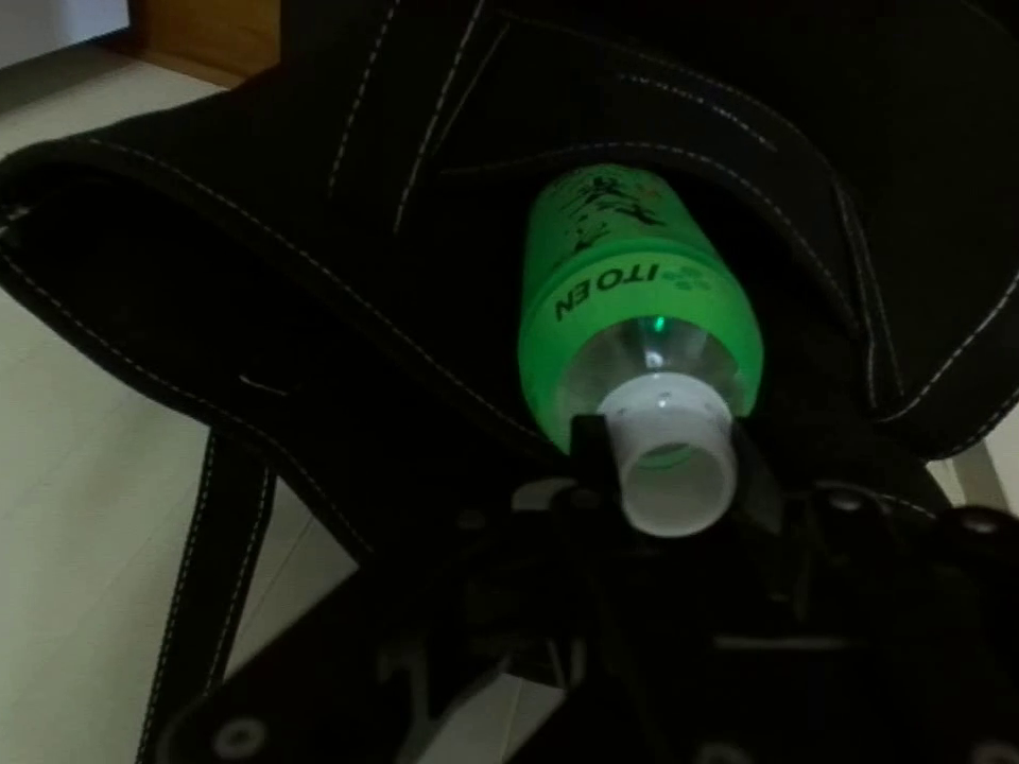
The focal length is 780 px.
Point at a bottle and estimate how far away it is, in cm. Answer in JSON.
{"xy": [639, 330], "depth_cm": 18.6}
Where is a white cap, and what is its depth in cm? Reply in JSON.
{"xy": [668, 415], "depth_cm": 16.4}
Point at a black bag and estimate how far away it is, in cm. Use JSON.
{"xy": [257, 240], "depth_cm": 25.5}
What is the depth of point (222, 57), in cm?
102.2
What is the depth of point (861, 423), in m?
0.291
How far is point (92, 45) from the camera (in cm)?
104.0
